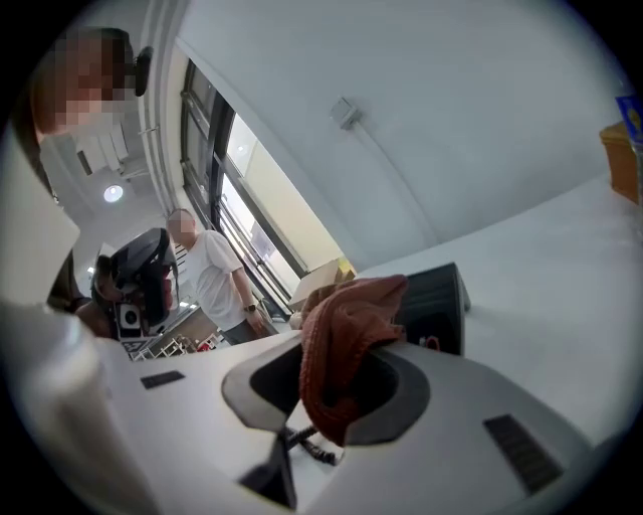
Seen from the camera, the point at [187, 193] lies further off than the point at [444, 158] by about 2.635 m.
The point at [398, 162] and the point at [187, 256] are 1.242 m apart.
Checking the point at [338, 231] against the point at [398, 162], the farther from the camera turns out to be the point at [338, 231].
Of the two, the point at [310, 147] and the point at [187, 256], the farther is the point at [187, 256].
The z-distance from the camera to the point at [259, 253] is 1.990 m.
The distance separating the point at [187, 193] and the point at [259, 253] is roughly 3.198 m.
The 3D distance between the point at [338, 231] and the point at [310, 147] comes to 0.360 m.
